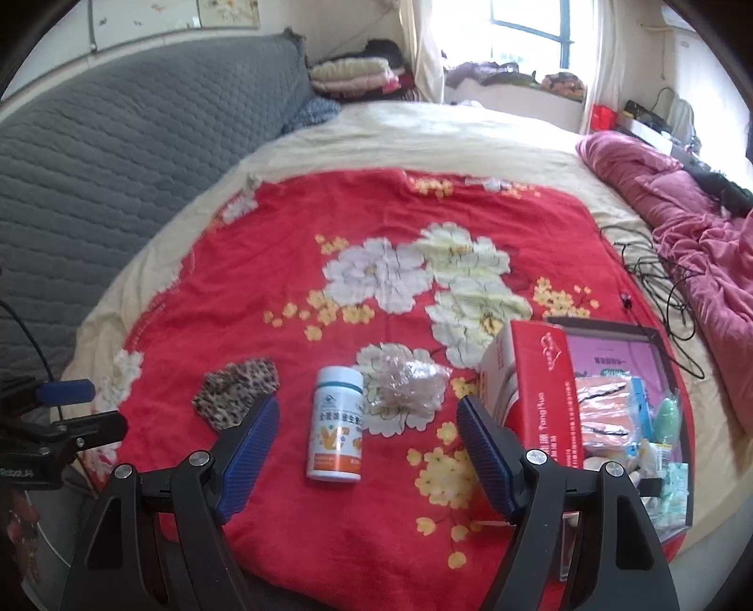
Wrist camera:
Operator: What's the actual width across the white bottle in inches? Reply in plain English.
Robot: Just about 1.8 in.
